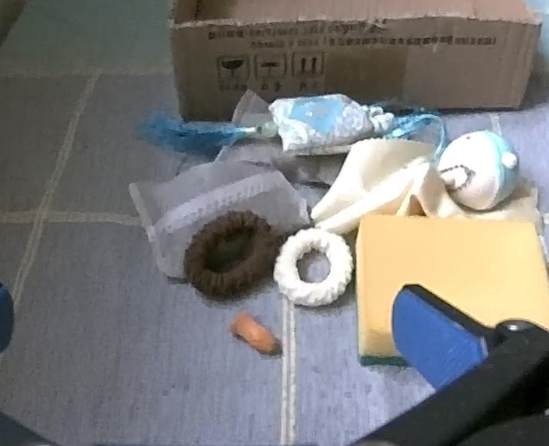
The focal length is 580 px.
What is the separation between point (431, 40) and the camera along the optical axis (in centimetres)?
35.4

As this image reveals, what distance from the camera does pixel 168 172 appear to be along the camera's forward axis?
36.2cm

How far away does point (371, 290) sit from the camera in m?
0.27

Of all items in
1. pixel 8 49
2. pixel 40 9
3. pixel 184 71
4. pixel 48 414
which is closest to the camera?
pixel 48 414

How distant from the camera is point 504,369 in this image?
0.09 m

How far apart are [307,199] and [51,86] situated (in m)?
0.23

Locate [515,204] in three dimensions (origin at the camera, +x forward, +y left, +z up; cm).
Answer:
(33.3, -14.7, 0.8)

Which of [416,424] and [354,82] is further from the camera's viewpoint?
[354,82]

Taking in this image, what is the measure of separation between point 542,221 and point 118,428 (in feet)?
0.89

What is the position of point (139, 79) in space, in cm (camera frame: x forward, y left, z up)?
(42.9, 10.3, 11.0)

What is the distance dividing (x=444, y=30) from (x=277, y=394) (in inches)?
9.58

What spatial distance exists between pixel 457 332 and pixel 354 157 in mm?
228

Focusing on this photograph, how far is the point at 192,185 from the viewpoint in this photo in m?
0.32

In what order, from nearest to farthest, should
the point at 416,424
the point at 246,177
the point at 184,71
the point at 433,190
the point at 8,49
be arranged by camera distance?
the point at 416,424 → the point at 433,190 → the point at 246,177 → the point at 184,71 → the point at 8,49

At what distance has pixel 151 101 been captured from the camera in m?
0.41

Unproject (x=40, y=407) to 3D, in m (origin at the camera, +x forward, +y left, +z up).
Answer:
(0.253, 0.109, -0.091)

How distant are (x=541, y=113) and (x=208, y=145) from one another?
251 millimetres

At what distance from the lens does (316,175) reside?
349 millimetres

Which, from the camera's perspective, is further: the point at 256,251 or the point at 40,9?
the point at 40,9

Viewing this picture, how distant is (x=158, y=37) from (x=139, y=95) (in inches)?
3.26

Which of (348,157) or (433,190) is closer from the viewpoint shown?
(433,190)

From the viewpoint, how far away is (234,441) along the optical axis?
250mm

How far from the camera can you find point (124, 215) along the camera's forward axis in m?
0.34
